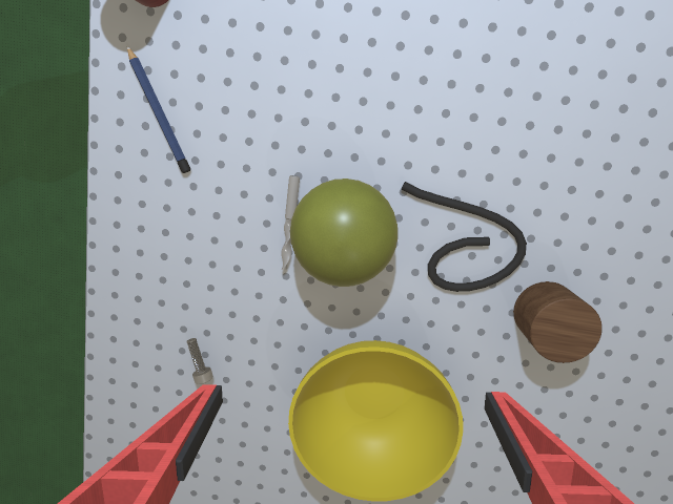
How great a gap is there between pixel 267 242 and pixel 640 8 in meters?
0.30

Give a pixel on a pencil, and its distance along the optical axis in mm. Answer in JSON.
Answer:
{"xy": [158, 111], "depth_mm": 333}

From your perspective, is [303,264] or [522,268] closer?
[303,264]

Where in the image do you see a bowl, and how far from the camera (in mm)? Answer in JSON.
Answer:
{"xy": [375, 421], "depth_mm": 380}

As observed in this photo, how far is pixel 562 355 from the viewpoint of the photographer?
0.32 meters

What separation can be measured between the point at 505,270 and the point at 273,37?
23.6cm

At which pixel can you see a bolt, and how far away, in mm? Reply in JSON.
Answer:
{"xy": [199, 364], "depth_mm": 374}

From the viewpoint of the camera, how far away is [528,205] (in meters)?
0.34

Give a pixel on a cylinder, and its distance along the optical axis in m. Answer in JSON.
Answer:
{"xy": [557, 322], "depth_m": 0.312}

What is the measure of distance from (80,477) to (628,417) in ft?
5.64

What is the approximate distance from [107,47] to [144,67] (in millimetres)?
29

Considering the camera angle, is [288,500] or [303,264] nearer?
[303,264]

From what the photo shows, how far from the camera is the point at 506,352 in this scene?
1.189 feet

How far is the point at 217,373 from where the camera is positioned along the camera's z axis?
0.39 m

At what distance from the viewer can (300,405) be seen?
34.7 centimetres

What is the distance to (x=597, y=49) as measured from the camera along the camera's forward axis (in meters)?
0.31

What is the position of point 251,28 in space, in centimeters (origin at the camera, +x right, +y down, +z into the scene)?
(-5.9, -15.6, 32.2)

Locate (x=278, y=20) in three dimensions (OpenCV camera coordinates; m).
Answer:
(-0.040, -0.161, 0.319)

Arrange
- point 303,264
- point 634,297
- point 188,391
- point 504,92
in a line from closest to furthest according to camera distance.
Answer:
point 303,264
point 504,92
point 634,297
point 188,391

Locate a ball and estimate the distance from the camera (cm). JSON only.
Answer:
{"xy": [344, 232], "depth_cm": 27.7}

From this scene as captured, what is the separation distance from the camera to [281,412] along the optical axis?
390mm

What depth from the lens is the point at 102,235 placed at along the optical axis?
0.37 meters
